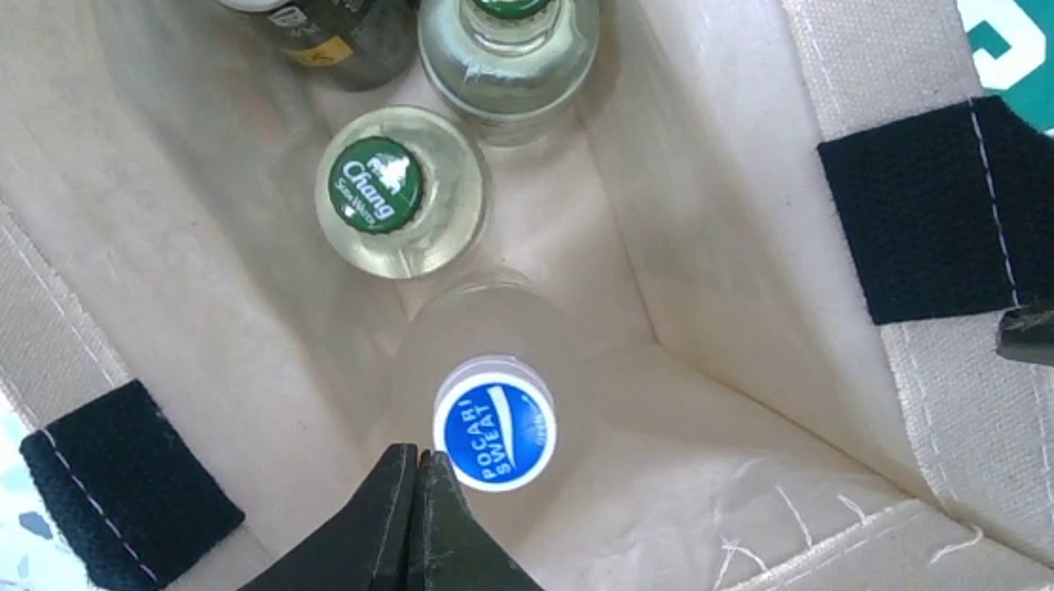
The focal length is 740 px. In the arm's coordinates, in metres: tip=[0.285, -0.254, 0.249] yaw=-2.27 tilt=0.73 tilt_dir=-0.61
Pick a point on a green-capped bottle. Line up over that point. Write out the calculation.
Green-capped bottle: at (508, 21)
Where the gripper would land: (430, 433)
Gap right in the picture ≈ 0.017 m
Gap up in the picture ≈ 0.106 m
Picture right, in the arm's axes = (cos(yaw), sin(yaw)) = (cos(-2.27), sin(-2.27)) = (-0.644, -0.765)
Picture up, in the arm's axes = (-sin(yaw), cos(yaw)) = (0.765, -0.644)
Move = gap right × picture right + gap up × picture up = 0.017 × (-0.644, -0.765) + 0.106 × (0.765, -0.644) = (0.070, -0.081) m
Target = tip + move = (0.285, -0.254) + (0.070, -0.081) = (0.355, -0.335) m
Length of the move = √(0.070² + (-0.081)²) = 0.107 m
Lined up already (within 0.02 m)? 0.107 ≥ 0.02, so no
